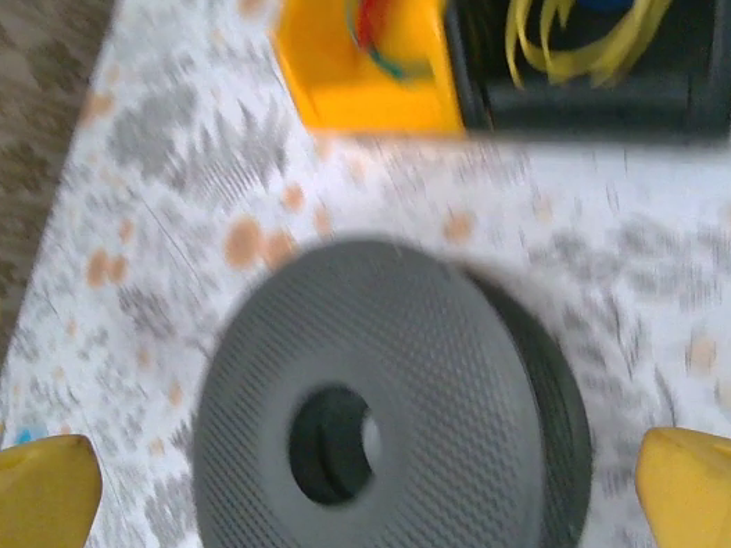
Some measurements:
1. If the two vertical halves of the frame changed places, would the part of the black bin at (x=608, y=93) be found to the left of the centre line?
yes
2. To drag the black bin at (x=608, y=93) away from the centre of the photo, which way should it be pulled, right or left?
right
